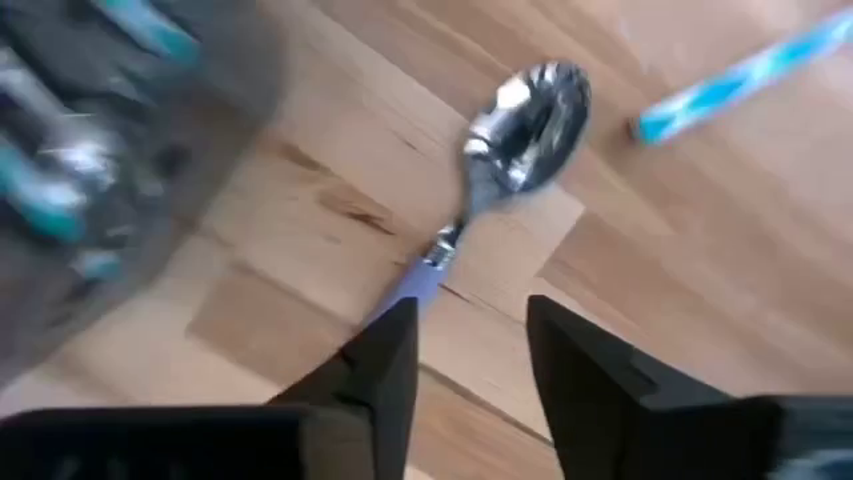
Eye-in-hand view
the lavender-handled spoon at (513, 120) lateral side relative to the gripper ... Right
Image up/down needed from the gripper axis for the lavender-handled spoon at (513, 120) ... Up
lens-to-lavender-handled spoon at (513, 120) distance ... 158mm
